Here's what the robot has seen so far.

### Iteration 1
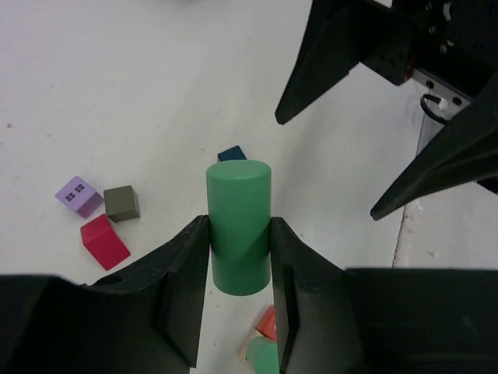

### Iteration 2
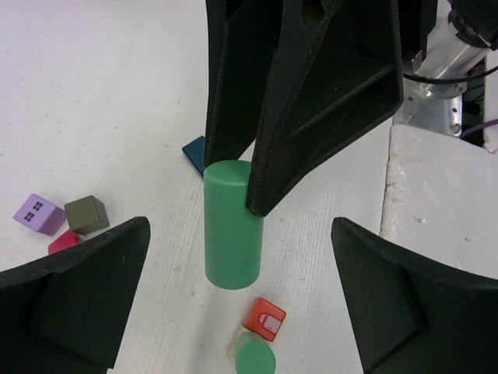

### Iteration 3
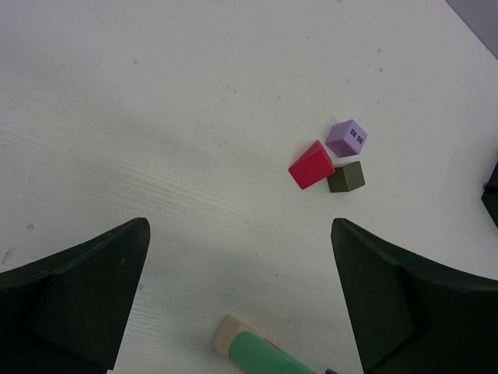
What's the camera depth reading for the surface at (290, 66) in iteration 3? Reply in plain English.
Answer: About 33.8 cm from the camera.

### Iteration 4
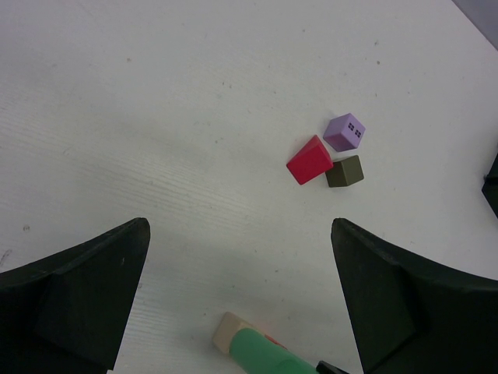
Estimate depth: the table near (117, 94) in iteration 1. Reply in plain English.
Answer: Around 39.5 cm.
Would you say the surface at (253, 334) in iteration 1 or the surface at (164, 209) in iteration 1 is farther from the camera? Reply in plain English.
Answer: The surface at (164, 209) in iteration 1 lies farther out.
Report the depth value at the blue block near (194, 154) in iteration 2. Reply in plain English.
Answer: Looks like 34.3 cm.
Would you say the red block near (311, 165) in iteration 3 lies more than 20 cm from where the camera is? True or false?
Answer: True.
